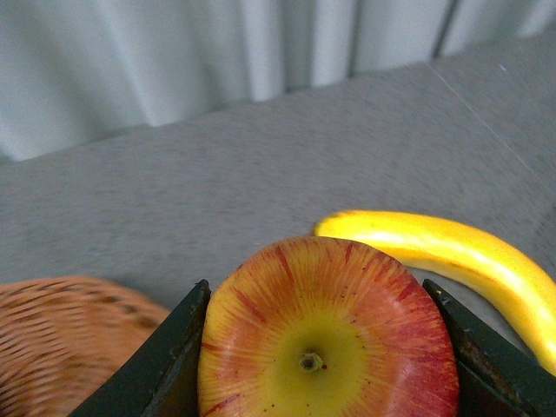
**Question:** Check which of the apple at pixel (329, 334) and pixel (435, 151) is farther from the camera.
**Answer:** Pixel (435, 151)

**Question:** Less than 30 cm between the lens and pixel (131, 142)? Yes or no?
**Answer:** No

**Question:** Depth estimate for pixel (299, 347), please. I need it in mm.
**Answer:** 76 mm

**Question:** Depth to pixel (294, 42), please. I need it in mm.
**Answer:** 386 mm

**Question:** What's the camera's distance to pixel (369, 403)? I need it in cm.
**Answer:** 7.0 cm

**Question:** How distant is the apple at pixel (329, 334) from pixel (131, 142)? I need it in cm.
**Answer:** 34.6 cm

